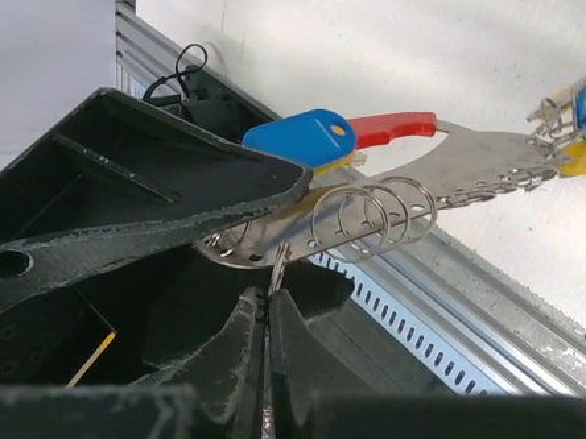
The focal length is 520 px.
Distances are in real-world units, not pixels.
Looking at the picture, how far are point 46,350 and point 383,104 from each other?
324 millimetres

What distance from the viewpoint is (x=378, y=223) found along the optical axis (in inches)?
6.83

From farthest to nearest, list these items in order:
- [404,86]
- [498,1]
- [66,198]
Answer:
[404,86] > [498,1] > [66,198]

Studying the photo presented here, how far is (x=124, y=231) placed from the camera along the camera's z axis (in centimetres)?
13.6

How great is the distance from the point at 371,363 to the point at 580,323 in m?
0.218

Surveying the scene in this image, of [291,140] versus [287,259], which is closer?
[287,259]

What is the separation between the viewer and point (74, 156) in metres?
0.157

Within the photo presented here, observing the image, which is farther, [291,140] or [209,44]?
[209,44]

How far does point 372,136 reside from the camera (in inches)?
8.39

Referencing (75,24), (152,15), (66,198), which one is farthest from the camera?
(75,24)

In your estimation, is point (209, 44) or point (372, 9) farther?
point (209, 44)

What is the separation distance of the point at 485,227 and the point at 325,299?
0.806 ft

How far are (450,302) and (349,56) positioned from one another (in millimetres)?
220

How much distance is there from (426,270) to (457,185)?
9.49 inches

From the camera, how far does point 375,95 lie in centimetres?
42.3

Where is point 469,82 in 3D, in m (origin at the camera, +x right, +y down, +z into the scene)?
(0.121, -0.094, 0.358)

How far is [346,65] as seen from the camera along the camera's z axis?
1.436ft

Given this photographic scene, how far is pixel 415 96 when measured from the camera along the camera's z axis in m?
0.394

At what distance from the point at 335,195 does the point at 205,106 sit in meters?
0.400

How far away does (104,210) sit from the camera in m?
0.151

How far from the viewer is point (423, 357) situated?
459 millimetres

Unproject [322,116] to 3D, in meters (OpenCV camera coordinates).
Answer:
(0.011, -0.038, 0.194)

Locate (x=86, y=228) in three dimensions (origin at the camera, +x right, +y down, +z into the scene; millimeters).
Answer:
(-56, 3, 137)
